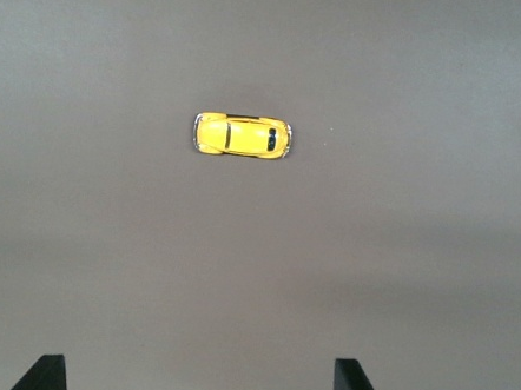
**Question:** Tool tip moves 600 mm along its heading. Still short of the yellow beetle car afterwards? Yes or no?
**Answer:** No

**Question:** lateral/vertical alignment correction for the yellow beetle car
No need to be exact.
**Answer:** 32 mm to the right; 92 mm up

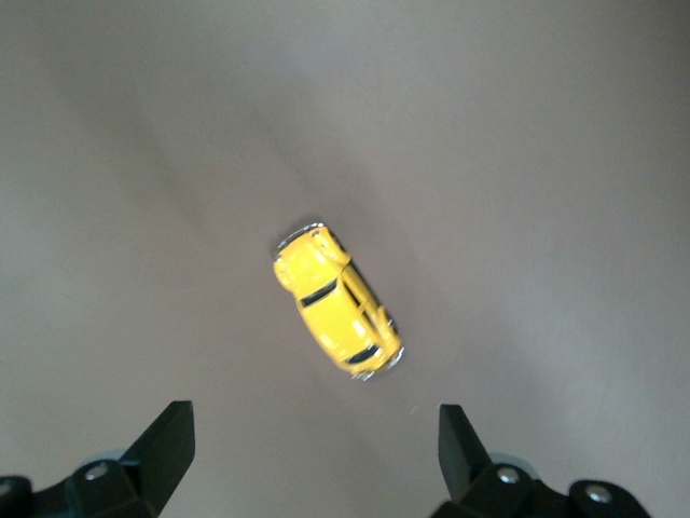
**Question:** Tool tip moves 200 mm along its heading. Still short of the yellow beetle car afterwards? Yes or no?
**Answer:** No

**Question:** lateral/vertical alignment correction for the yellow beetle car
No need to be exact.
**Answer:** 11 mm to the right; 13 mm up

